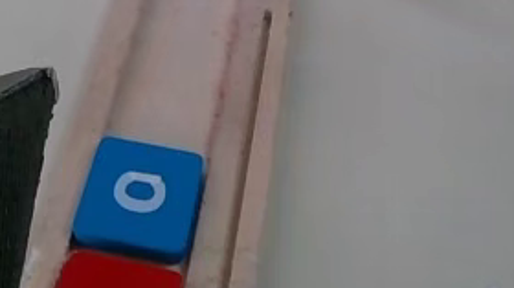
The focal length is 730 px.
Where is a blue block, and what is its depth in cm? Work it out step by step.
Position in the image: (142, 188)
Edge pixels: (84, 188), (198, 211)
Size in pixels = sqrt((198 - 84)^2 + (211 - 188)^2) = 116 px
Physical size: about 3.1 cm
Distance from the camera = focal length * physical size / size in pixels = 730 * 3.1 / 116 = 19.5 cm
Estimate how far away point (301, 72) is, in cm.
23.3
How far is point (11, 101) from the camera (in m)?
0.085
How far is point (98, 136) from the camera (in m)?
0.207
